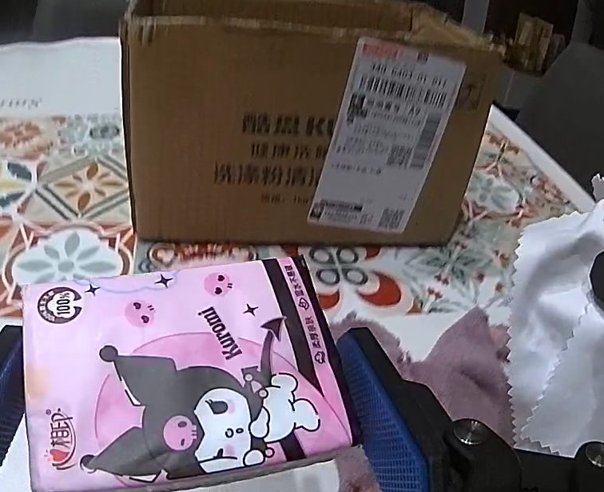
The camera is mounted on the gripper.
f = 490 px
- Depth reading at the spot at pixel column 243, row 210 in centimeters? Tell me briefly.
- 31.1 cm from the camera.
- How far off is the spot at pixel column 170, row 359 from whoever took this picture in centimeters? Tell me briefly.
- Maybe 9.7 cm.
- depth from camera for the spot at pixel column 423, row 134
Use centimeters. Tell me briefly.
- 29.7 cm.
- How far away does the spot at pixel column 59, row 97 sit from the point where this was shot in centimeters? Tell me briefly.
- Depth: 49.1 cm.
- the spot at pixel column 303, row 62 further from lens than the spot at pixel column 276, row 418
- yes
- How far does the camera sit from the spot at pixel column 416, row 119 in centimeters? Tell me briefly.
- I'd say 28.9 cm.
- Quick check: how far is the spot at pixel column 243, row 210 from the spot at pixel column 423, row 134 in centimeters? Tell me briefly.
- Approximately 12.5 cm.
